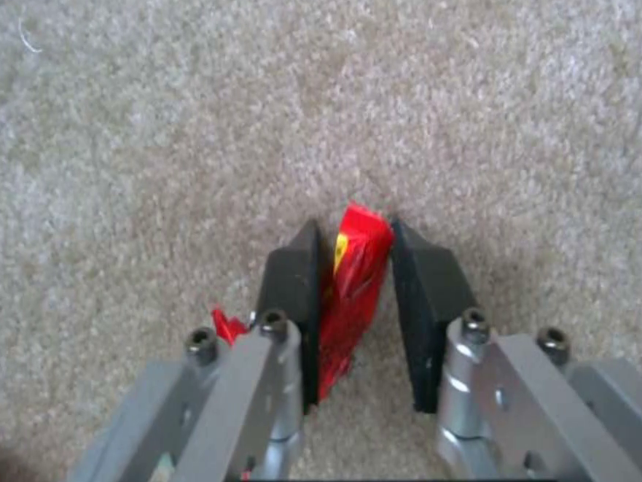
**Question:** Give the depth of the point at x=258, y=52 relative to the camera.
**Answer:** About 6in

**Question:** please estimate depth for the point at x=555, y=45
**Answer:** About 5in

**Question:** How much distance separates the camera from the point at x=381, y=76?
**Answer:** About 6in

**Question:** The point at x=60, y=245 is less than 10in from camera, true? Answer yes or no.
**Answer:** Yes

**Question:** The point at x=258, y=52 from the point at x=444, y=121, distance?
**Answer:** About 3in

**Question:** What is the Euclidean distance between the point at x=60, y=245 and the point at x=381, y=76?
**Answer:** About 6in

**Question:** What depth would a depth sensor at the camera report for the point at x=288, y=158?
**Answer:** About 6in

